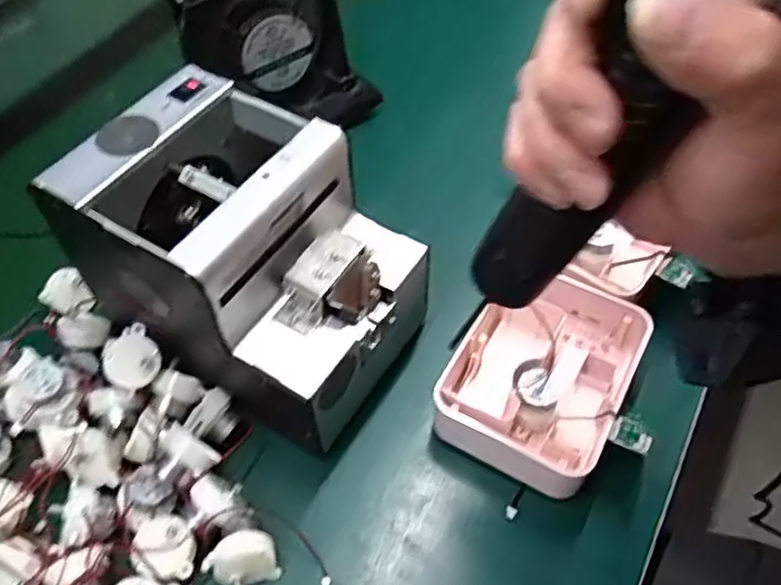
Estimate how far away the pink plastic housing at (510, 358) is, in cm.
42.3
